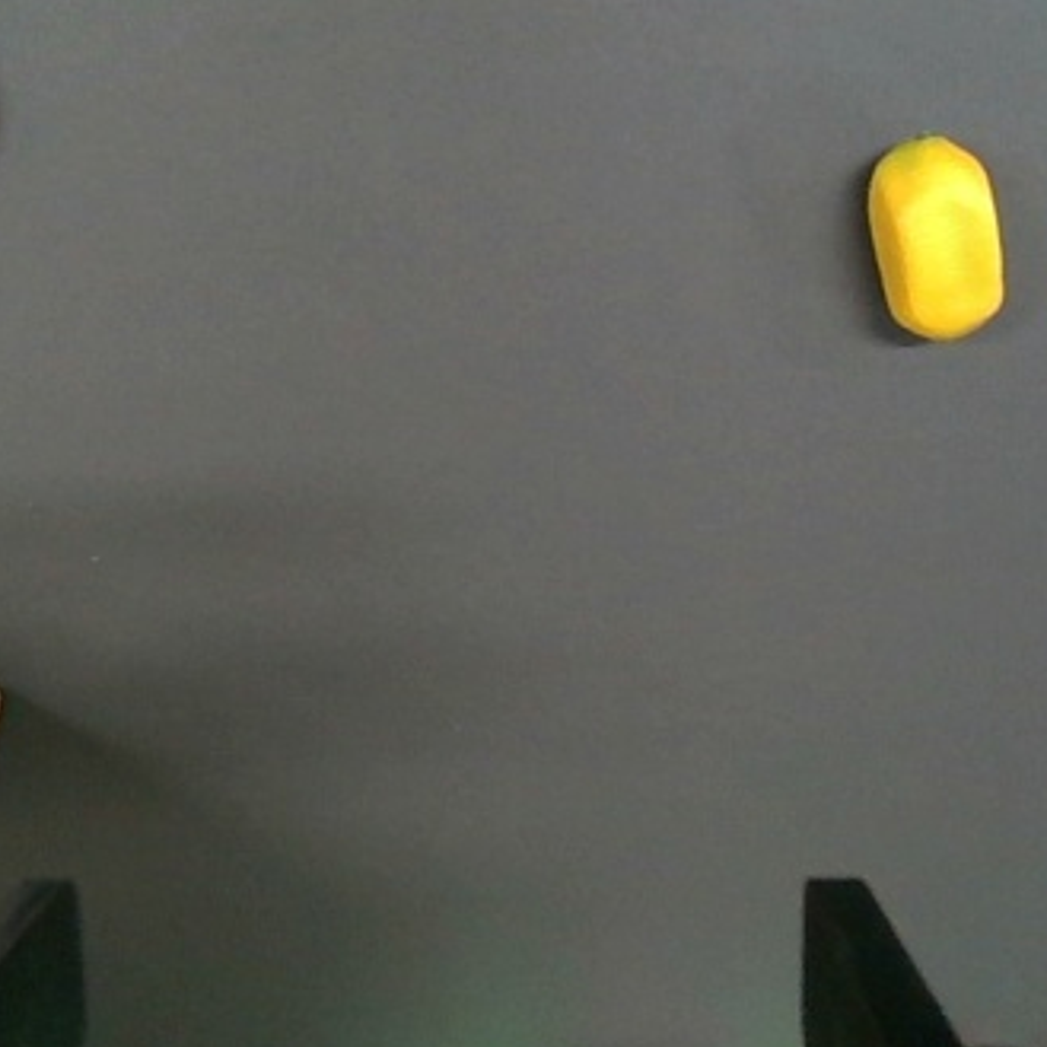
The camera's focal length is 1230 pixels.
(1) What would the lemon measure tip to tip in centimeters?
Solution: 7.9
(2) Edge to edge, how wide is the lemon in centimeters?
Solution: 5.0
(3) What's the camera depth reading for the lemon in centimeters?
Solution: 47.6
